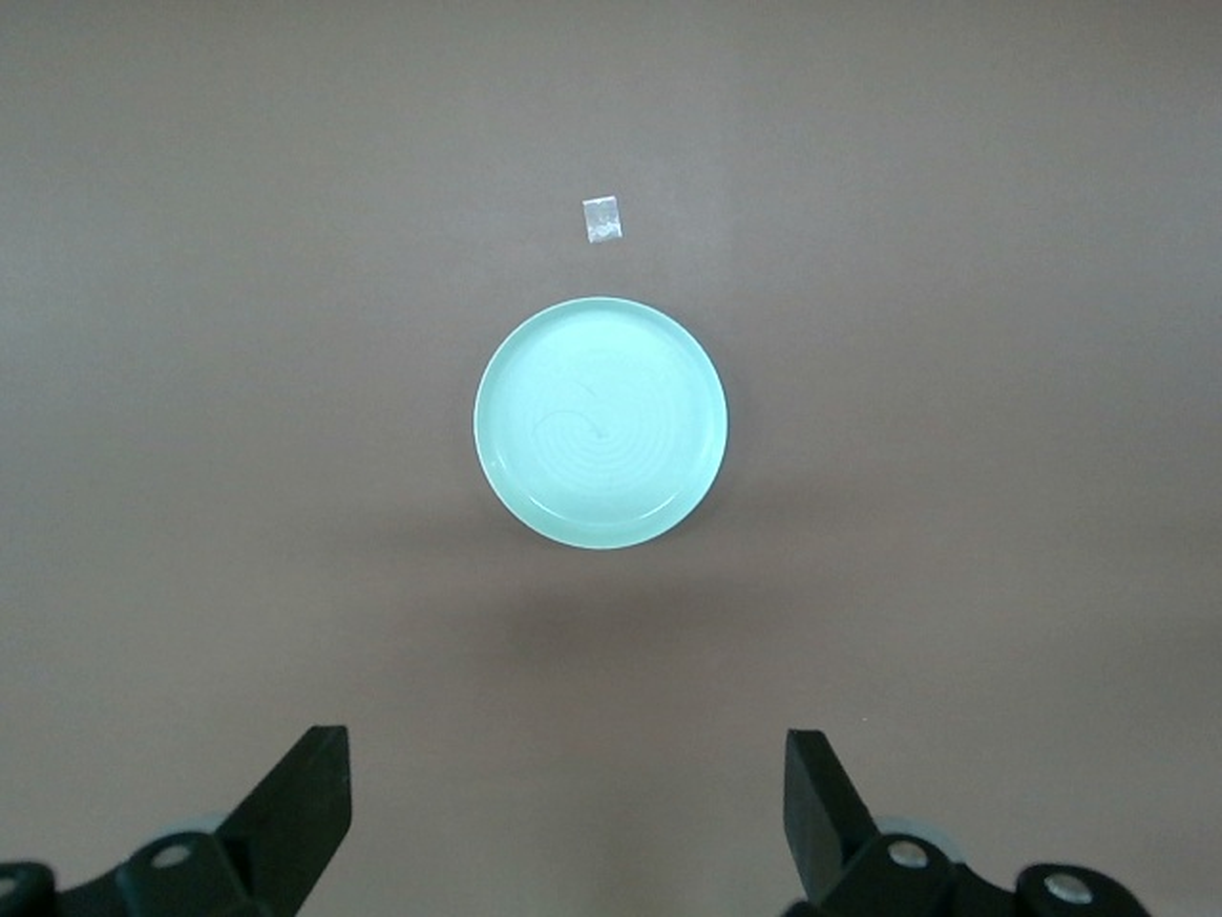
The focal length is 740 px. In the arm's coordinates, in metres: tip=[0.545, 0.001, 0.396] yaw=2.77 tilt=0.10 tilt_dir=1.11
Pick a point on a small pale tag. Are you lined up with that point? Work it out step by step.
Small pale tag: pixel (606, 222)
Spot straight below the gripper: (607, 452)
Error right in the picture ≈ 0.003 m
Error up in the picture ≈ 0.168 m
Picture right, in the arm's axes = (cos(yaw), sin(yaw)) = (cos(2.77), sin(2.77)) = (-0.932, 0.363)
Picture up, in the arm's axes = (-sin(yaw), cos(yaw)) = (-0.363, -0.932)
Move = error right × picture right + error up × picture up = 0.003 × (-0.932, 0.363) + 0.168 × (-0.363, -0.932) = (-0.064, -0.155) m
Target = tip + move = (0.545, 0.001) + (-0.064, -0.155) = (0.481, -0.154) m
Length of the move = √((-0.064)² + (-0.155)²) = 0.168 m
Lined up (within 0.02 m)? 0.168 ≥ 0.02, so no
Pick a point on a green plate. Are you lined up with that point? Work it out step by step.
Green plate: pixel (602, 421)
Spot straight below the gripper: (607, 452)
Error right in the picture ≈ -0.003 m
Error up in the picture ≈ 0.024 m
Picture right, in the arm's axes = (cos(yaw), sin(yaw)) = (cos(2.77), sin(2.77)) = (-0.932, 0.363)
Picture up, in the arm's axes = (-sin(yaw), cos(yaw)) = (-0.363, -0.932)
Move = error right × picture right + error up × picture up = -0.003 × (-0.932, 0.363) + 0.024 × (-0.363, -0.932) = (-0.006, -0.023) m
Target = tip + move = (0.545, 0.001) + (-0.006, -0.023) = (0.539, -0.022) m
Length of the move = √((-0.006)² + (-0.023)²) = 0.024 m
Lined up (within 0.02 m)? 0.024 ≥ 0.02, so no
